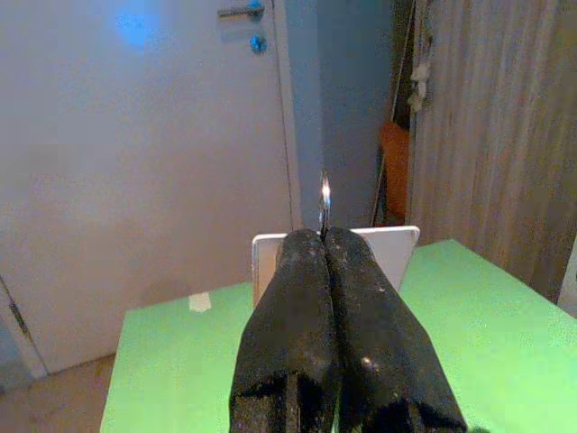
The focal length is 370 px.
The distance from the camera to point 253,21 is 97.2 centimetres.
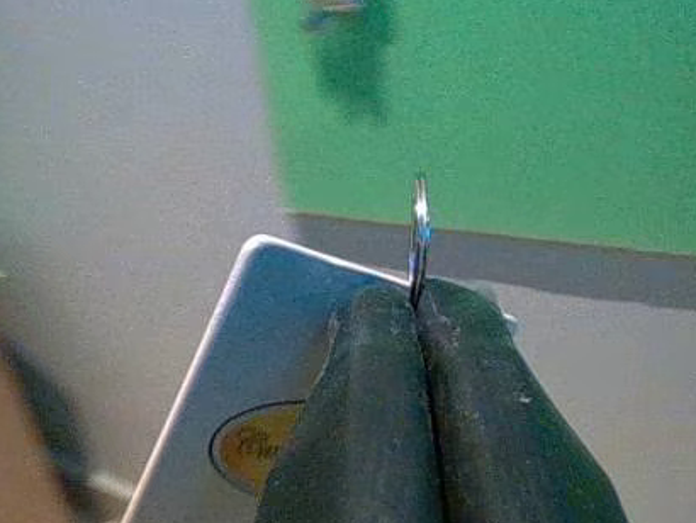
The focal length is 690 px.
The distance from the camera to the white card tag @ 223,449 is 11.2 centimetres.
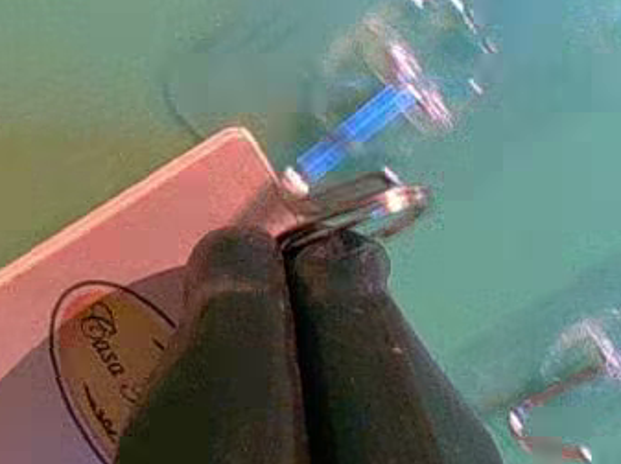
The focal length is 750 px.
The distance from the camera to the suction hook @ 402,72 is 11.6 centimetres.
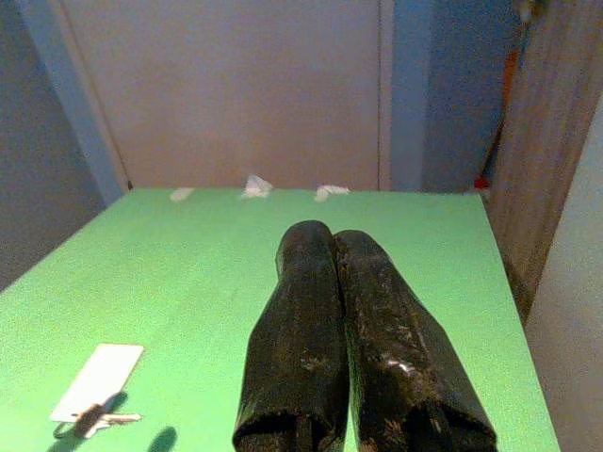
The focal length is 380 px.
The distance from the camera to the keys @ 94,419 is 32.6 centimetres.
